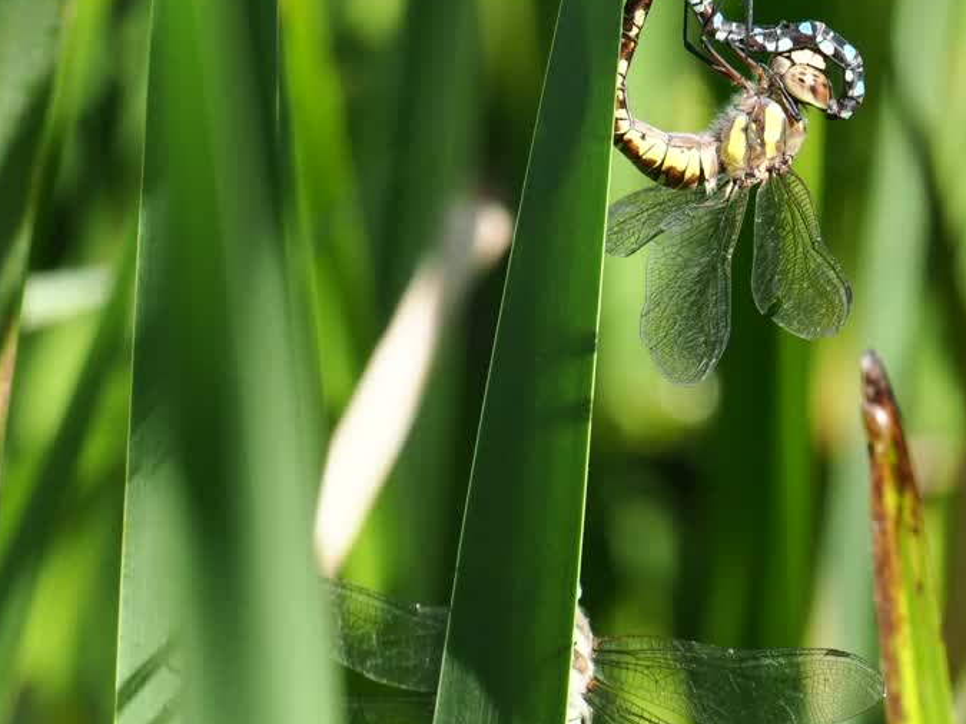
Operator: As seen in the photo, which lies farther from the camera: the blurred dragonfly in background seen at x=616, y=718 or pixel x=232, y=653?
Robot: The blurred dragonfly in background seen at x=616, y=718.
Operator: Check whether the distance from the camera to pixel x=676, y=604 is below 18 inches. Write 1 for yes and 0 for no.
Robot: 1
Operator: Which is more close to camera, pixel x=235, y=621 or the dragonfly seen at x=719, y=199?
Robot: Pixel x=235, y=621.
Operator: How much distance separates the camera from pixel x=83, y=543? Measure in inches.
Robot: 9.4 inches.
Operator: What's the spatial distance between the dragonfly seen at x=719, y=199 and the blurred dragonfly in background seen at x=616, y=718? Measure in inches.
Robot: 3.0 inches.
